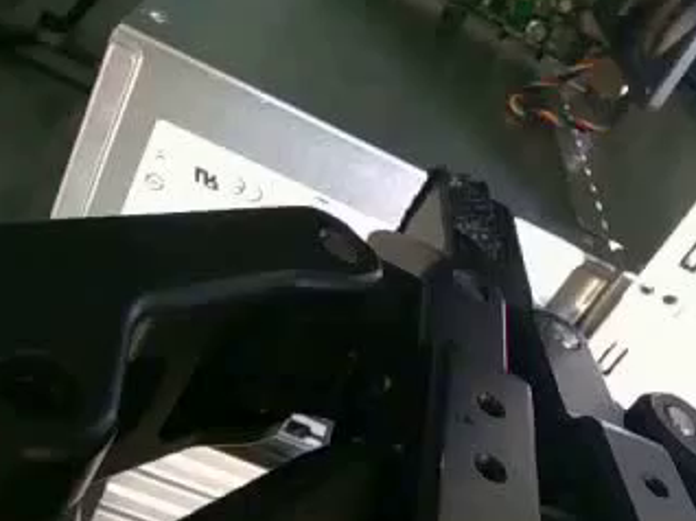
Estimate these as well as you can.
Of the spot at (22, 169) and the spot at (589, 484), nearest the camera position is the spot at (589, 484).
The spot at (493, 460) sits 0.083 m from the camera.
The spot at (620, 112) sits 0.287 m from the camera.
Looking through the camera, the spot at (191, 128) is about 0.217 m away.
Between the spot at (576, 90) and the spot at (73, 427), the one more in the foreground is the spot at (73, 427).
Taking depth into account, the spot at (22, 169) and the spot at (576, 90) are 0.197 m apart.
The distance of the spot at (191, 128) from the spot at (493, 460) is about 0.153 m.
